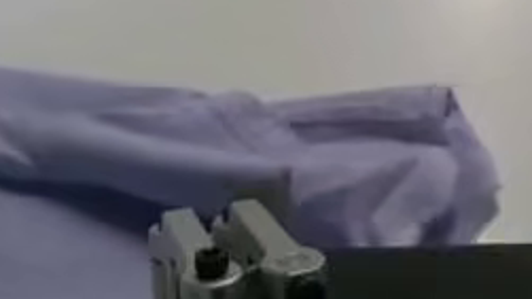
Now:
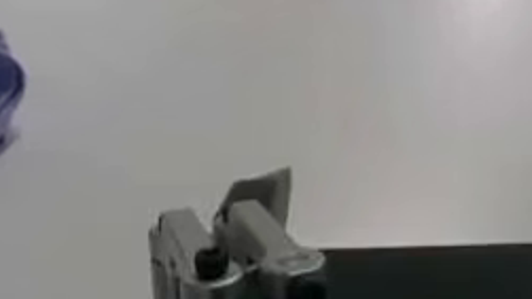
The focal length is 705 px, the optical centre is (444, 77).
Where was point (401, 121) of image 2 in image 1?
[385, 81]
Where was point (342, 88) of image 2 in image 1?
[325, 49]
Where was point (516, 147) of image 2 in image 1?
[501, 103]
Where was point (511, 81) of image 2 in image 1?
[498, 40]
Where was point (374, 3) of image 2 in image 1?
out of view
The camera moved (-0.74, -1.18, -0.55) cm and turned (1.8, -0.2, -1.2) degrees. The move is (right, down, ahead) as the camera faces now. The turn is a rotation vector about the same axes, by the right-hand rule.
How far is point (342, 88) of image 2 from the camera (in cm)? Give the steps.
Match in image 1: (325, 49)
Lens distortion: small
Corrected for the turn = (325, 49) rotated by (-1.8, 0.2, 1.2) degrees = (328, 69)
Disparity in y = 69 − 88 = -19 px
Pixels from centre = 69 − 77 = -8 px
Depth = (focal length × move down − pixels from centre × move ahead) ÷ disparity = (705 × (-1.18) − (-8) × (-0.55)) ÷ (-19) = (-831.9 − 4.4) ÷ (-19) = -836.3 ÷ (-19) = 44.0 cm
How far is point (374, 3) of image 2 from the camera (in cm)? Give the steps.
Match in image 1: out of view, so can't triangulate
Depth ≈ 53.7 cm
